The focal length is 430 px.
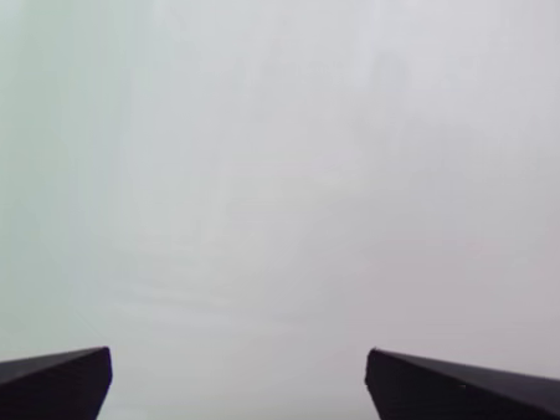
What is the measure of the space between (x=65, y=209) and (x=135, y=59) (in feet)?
0.539

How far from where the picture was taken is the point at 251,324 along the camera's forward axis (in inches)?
19.43

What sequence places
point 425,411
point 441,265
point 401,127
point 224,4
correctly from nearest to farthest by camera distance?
point 425,411
point 224,4
point 401,127
point 441,265

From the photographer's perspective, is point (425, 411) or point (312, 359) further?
point (312, 359)

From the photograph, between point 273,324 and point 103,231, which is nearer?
point 103,231

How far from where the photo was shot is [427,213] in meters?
0.497

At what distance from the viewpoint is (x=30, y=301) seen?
1.357 ft

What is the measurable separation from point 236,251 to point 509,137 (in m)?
0.370

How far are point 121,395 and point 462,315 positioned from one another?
0.490 metres

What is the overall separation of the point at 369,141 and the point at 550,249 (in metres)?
0.387

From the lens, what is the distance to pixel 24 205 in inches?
14.89

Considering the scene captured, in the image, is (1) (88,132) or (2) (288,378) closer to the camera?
(1) (88,132)

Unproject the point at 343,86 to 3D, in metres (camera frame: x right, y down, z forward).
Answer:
(0.065, -0.125, 0.418)

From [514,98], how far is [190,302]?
0.466 meters

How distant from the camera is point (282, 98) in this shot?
0.408 meters

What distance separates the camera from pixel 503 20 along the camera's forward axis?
43.0cm

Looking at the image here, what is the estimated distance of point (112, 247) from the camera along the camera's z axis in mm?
418

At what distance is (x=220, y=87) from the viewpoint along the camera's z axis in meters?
0.390

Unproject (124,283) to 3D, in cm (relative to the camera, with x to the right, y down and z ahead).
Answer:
(-16.6, 7.8, 43.5)

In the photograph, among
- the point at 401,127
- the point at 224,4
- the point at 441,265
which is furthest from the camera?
the point at 441,265

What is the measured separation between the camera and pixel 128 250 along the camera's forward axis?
424 mm

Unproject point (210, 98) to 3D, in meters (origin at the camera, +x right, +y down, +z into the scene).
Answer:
(-0.064, -0.105, 0.392)

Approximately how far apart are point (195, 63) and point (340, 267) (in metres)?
0.276
